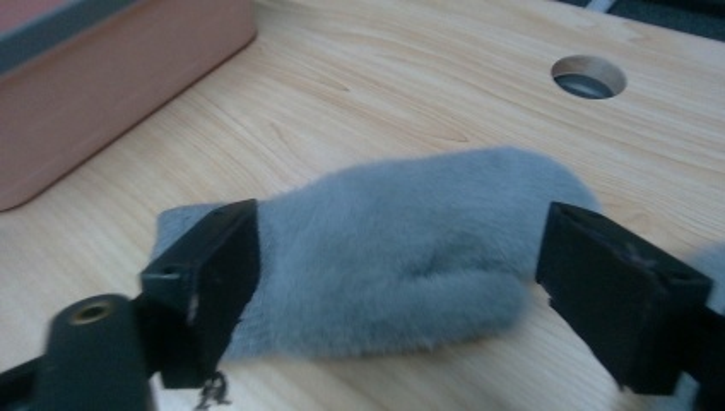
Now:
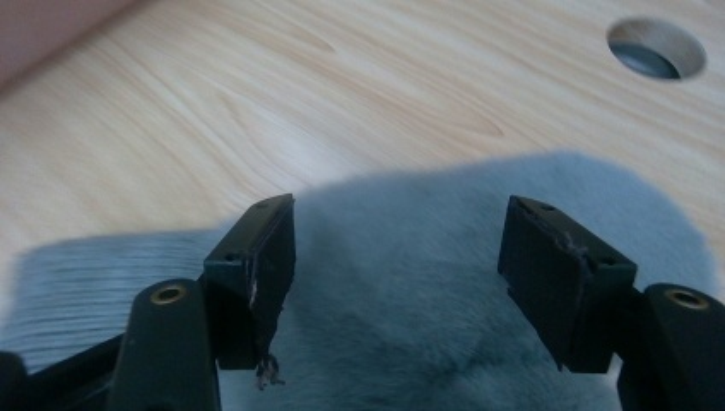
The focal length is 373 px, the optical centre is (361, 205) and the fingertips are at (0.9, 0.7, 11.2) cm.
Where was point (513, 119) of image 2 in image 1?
[477, 130]
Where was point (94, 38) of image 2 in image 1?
[186, 92]
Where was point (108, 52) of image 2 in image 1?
[195, 100]
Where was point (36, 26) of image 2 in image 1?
[155, 86]
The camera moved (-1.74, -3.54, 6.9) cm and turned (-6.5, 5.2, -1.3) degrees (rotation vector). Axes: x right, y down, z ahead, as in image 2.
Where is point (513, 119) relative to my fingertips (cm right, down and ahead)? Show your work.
Same point in image 1: (477, 130)
Lens distortion: small
Without the rotation = (477, 130) rotated by (6.5, -5.2, 1.3) degrees = (446, 89)
Parallax in x = 446 − 513 = -67 px
Pixels from centre = 446 − 361 = 85 px
Depth = (focal length × move right − pixels from centre × move ahead) / parallax = (373 × (-1.74) − 85 × 6.9) / (-67) = (-649.02 − 586.5) / (-67) = -1235.52 / (-67) = 18.4 cm
Right of the camera = (x − centre x) × depth / focal length = (513 − 361) × 18.4 / 373 = 7.5 cm
Down from the camera = (y − centre y) × depth / focal length = (119 − 205) × 18.4 / 373 = -4.2 cm
Offset = (right, down, depth) − fingertips = (7.5, -4.2, 18.4) − (0.9, 0.7, 11.2) = (6.6, -4.9, 7.2) cm
Would the fingertips close on that exact spot? no
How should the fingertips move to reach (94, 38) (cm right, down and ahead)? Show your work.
Same point in image 1: (186, 92)
Lens distortion: small
Without the rotation = (186, 92) rotated by (6.5, -5.2, 1.3) degrees = (137, 32)
Parallax in x = 137 − 94 = 43 px
Pixels from centre = 137 − 361 = -224 px
Depth = (focal length × move right − pixels from centre × move ahead) / parallax = (373 × (-1.74) − (-224) × 6.9) / 43 = (-649.02 − (-1545.6)) / 43 = 896.58 / 43 = 20.9 cm
Right of the camera ≈ -15.1 cm
Down from the camera ≈ -9.5 cm
Offset = (right, down, depth) − fingertips = (-15.1, -9.5, 20.9) − (0.9, 0.7, 11.2) = (-16.0, -10.2, 9.7) cm
Would the fingertips close on that exact spot? no
